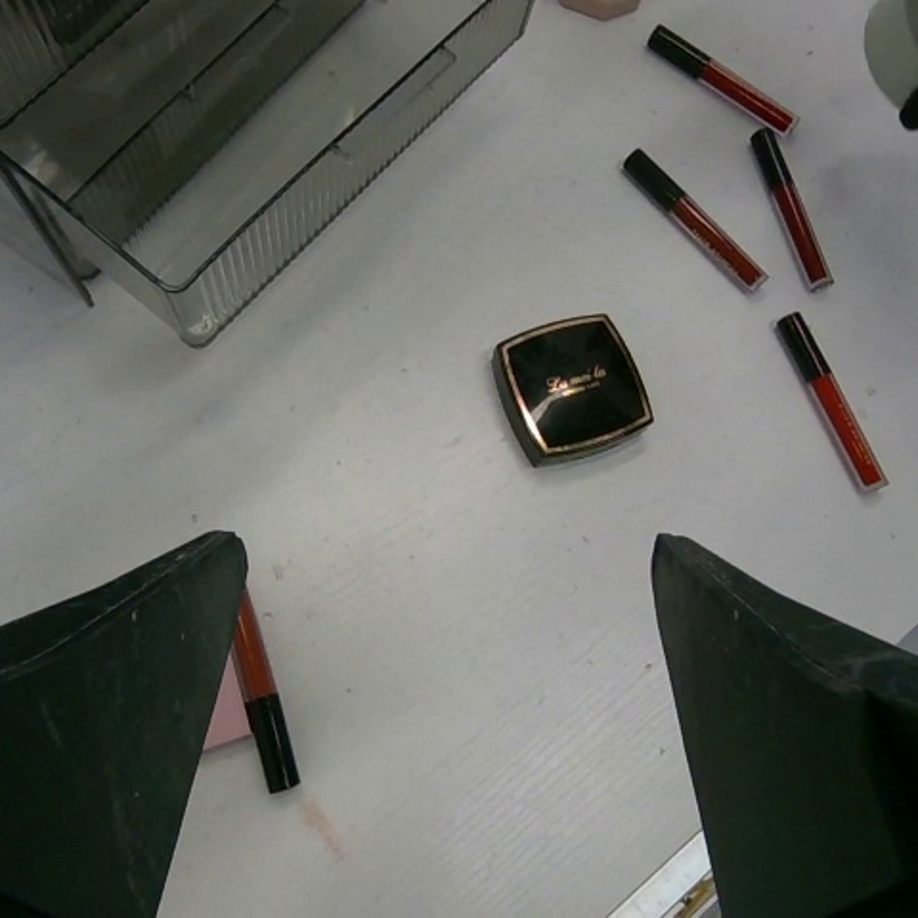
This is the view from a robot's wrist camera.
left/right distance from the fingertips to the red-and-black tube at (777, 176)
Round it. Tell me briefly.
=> Just about 18cm right.
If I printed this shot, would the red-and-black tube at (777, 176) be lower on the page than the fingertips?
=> No.
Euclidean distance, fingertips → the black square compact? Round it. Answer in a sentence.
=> The fingertips are 23cm from the black square compact.
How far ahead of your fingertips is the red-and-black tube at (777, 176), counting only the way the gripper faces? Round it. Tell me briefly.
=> Around 32cm forward.
